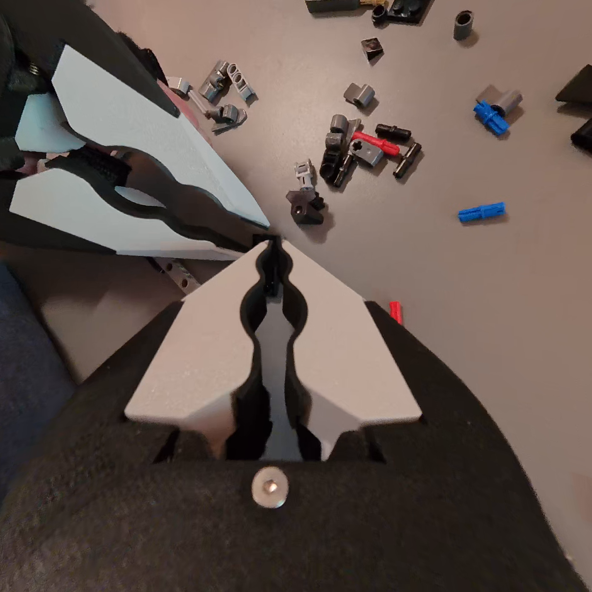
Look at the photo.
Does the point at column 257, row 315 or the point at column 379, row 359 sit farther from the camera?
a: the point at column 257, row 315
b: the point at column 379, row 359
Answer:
a: the point at column 257, row 315
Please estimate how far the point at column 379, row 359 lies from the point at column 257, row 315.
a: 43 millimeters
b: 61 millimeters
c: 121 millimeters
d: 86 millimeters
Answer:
a: 43 millimeters
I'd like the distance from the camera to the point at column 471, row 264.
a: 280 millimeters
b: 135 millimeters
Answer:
b: 135 millimeters
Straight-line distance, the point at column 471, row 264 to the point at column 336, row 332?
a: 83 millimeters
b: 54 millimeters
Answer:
a: 83 millimeters
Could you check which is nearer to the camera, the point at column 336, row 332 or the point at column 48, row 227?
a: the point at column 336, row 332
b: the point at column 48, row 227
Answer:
a: the point at column 336, row 332
